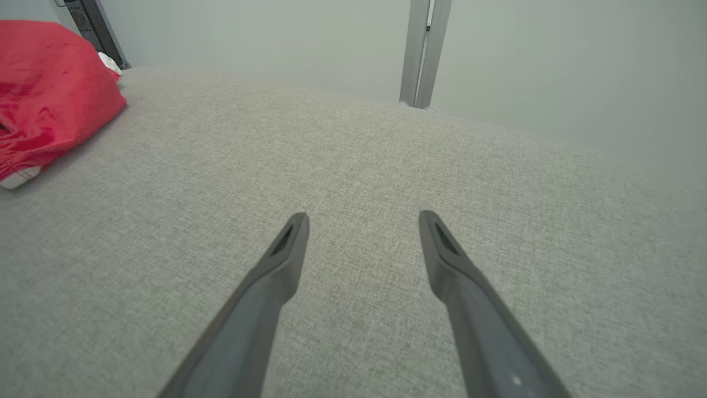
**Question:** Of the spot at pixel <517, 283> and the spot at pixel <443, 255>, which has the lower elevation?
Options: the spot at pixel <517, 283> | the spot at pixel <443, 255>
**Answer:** the spot at pixel <517, 283>

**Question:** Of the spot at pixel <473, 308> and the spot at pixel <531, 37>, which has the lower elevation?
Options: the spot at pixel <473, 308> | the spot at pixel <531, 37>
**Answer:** the spot at pixel <531, 37>

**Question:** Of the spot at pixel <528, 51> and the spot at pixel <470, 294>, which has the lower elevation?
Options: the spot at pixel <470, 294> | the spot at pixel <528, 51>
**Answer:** the spot at pixel <528, 51>

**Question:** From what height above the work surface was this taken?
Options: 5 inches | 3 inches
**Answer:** 5 inches

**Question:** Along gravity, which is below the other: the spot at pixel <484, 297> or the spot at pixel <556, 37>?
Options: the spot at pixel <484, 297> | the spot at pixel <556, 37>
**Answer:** the spot at pixel <556, 37>

